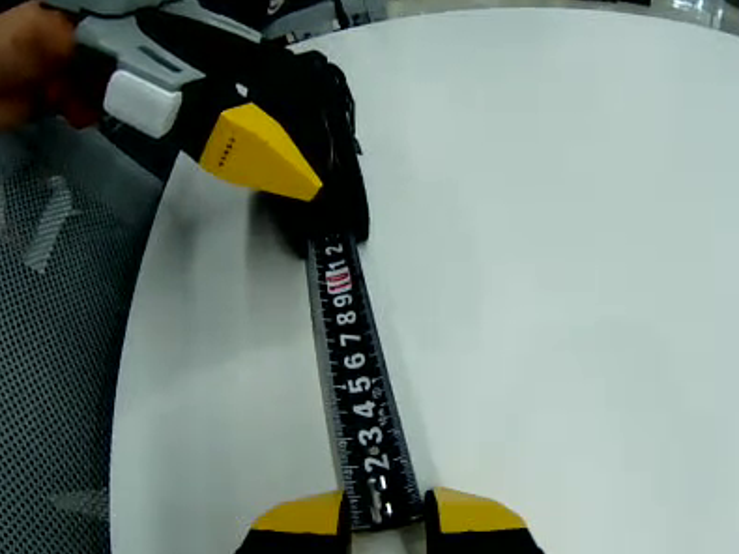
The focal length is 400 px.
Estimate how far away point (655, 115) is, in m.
0.243
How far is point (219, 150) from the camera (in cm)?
13.2
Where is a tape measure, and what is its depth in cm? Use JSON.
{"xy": [382, 493], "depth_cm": 11.4}
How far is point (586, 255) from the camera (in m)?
0.174
